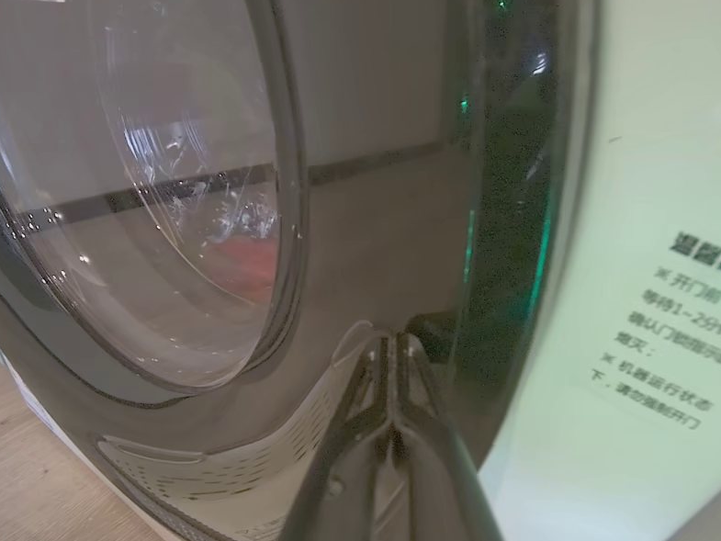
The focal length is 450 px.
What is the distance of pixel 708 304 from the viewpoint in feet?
0.338

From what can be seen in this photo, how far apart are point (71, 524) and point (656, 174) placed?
691 millimetres

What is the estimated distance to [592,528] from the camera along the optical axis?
5.91 inches

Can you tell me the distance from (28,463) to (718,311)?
2.506 feet

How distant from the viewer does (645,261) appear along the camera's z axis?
0.353 feet

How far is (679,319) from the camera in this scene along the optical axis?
108 millimetres

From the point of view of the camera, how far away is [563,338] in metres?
0.128

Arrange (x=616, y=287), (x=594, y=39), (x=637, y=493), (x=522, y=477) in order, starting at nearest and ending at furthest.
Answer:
(x=594, y=39) < (x=616, y=287) < (x=637, y=493) < (x=522, y=477)

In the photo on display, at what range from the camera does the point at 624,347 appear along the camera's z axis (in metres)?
0.119

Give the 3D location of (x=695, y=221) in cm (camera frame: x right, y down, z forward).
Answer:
(7.8, -1.1, 9.8)

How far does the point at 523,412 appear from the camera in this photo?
14.8 cm

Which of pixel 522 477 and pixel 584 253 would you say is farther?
pixel 522 477

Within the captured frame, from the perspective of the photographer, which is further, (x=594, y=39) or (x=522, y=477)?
(x=522, y=477)

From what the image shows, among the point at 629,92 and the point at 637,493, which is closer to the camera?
the point at 629,92

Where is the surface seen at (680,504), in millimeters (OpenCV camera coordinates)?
(99, 73, 129)

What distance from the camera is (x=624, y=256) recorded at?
0.110 metres

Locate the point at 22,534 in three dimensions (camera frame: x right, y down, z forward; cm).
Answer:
(-39.7, 31.0, 52.7)

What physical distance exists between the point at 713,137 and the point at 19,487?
0.760 meters

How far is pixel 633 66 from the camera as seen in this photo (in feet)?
0.306

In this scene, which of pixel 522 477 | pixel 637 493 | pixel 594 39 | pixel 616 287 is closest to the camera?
pixel 594 39

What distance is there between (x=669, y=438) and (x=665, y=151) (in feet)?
0.271

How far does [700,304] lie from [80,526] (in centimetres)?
67.7
